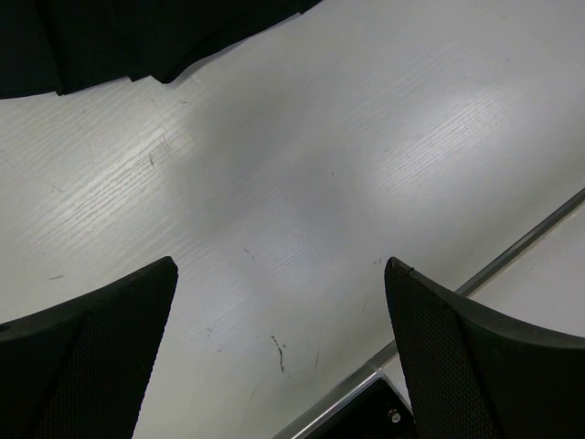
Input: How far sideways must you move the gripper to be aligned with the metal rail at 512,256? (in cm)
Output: Right 23.1cm.
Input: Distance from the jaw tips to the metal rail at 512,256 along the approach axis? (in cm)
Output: 12.6cm.
